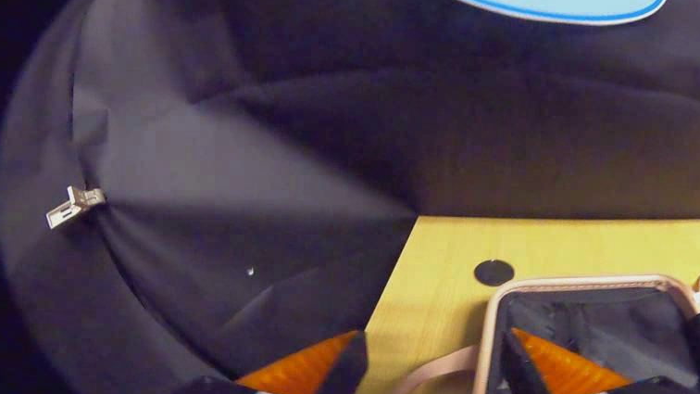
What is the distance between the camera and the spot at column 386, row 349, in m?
0.296 metres from the camera.
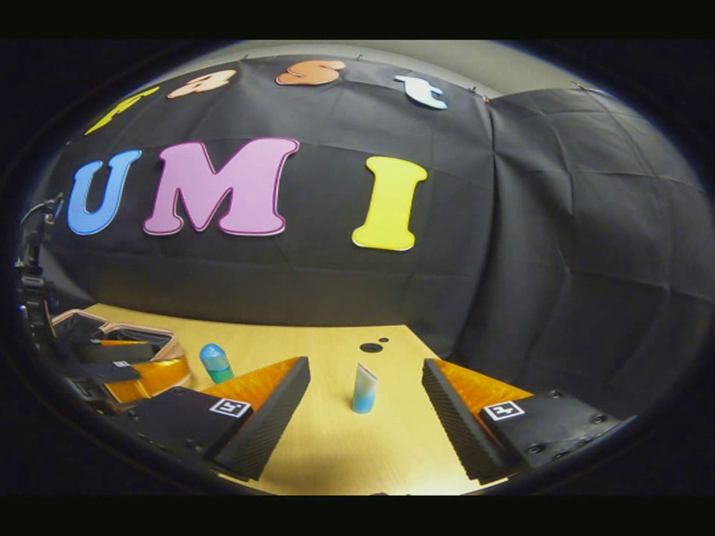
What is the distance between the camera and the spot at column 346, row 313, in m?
0.606 metres from the camera.
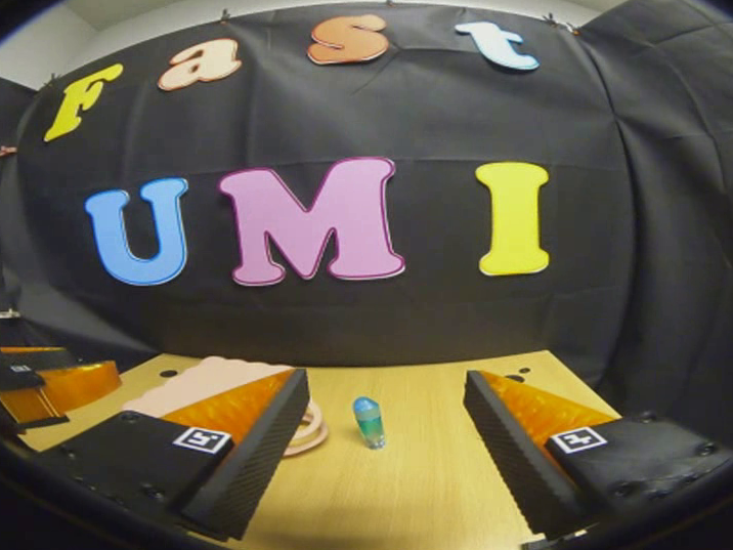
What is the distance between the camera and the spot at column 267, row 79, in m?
0.508 metres from the camera.
